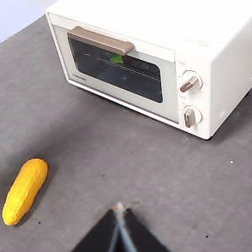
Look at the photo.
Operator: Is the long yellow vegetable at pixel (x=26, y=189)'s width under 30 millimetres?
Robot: No.
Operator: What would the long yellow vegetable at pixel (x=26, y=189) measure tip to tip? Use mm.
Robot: 132 millimetres.
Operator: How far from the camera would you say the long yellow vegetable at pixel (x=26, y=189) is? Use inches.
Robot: 26.1 inches.
